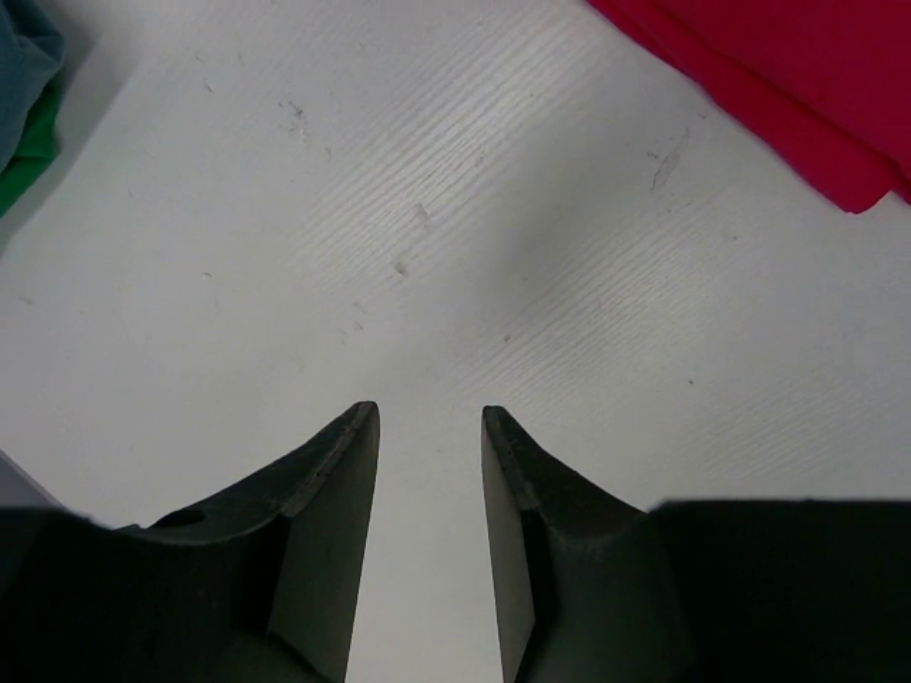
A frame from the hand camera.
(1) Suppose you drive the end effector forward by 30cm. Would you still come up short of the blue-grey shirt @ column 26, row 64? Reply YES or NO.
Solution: NO
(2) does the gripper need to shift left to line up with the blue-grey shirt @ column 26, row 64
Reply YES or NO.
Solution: YES
